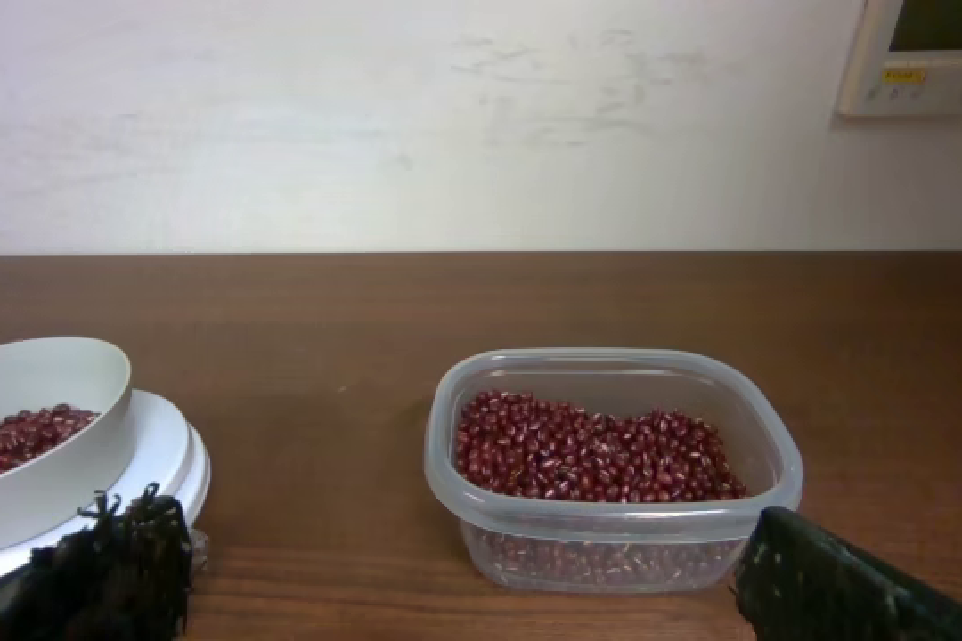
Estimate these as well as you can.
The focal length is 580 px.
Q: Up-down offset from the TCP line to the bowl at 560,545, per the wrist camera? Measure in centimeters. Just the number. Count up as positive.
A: -11.6
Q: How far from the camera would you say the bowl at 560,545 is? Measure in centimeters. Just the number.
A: 24.2
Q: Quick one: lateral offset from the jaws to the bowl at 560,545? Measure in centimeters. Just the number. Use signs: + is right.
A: 3.5
